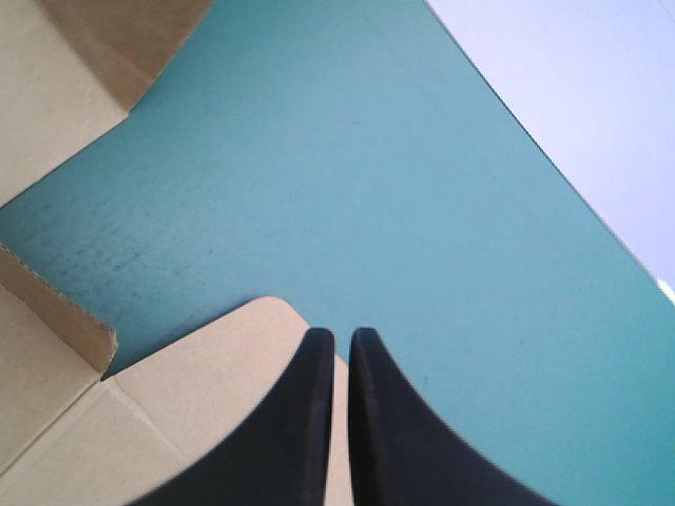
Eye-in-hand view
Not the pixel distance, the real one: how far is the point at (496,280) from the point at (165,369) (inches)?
around 10in
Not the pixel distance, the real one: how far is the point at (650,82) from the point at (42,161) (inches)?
around 21in
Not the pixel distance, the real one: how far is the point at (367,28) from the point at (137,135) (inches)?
around 7in
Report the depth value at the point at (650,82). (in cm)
around 51cm
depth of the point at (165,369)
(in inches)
around 11in
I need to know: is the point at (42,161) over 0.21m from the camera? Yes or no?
yes
